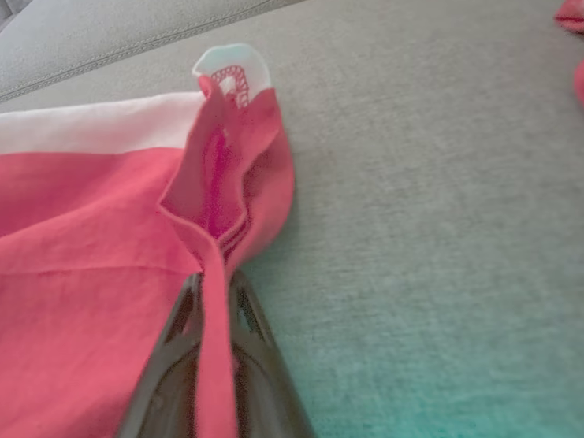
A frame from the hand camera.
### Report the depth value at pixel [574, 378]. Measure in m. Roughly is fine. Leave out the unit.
0.09

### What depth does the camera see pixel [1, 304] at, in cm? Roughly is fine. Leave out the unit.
10

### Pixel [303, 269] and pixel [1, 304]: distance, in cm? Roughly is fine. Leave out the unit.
9

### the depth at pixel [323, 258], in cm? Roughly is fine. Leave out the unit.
11

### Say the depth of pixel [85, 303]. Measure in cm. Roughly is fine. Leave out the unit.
10

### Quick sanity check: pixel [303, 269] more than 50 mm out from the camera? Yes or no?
Yes.

